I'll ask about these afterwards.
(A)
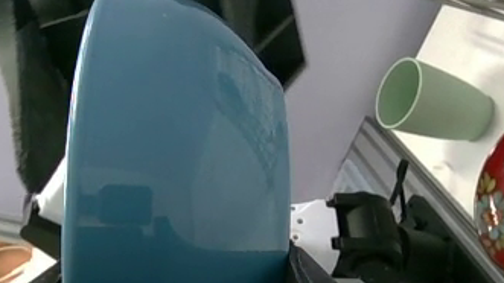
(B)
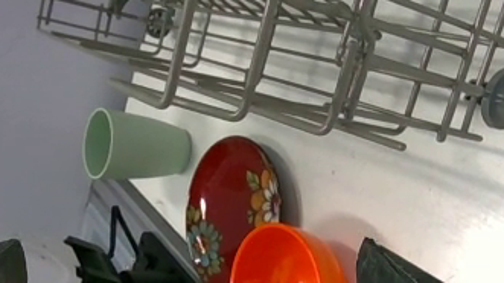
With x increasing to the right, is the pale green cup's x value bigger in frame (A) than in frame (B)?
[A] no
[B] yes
B
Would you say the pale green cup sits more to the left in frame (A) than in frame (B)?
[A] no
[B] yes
A
